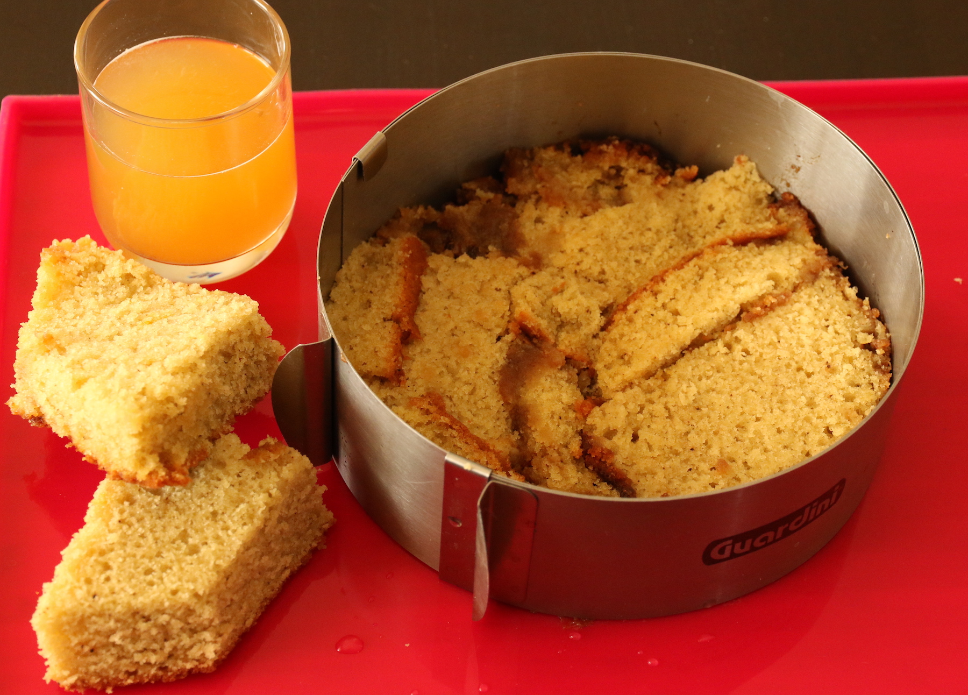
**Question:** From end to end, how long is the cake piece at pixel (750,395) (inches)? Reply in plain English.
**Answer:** Somewhere around 4.0 inches.

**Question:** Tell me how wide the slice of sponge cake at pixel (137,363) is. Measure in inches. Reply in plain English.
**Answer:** About 3.0 inches across.

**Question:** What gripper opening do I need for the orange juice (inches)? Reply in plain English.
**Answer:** That'd be about 2.8 inches.

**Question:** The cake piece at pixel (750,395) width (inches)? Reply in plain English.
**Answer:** About 1.9 inches.

